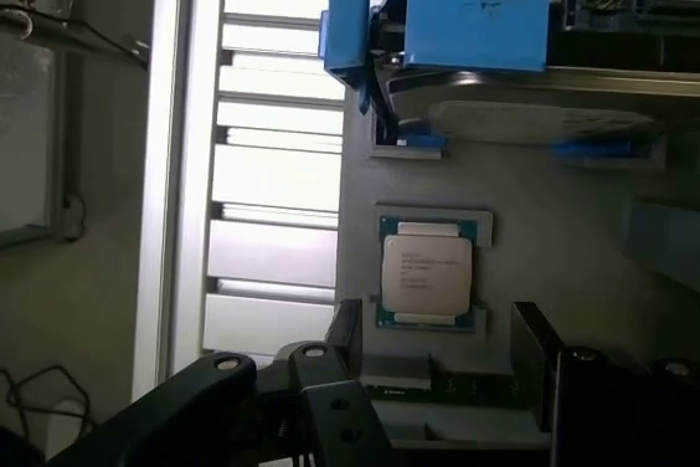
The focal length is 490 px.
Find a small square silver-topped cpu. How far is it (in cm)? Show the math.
Position in the image: (426, 273)
Opposite edges: (382, 274), (470, 277)
Span in the image = sqrt((470 - 382)**2 + (277 - 274)**2) = 88 px
Physical span ~ 4.2 cm
Depth = focal length * physical span / span in the image = 490 * 4.2 / 88 = 23.4 cm
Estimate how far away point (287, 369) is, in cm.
10.3
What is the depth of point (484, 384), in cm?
24.0
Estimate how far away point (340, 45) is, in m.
0.085
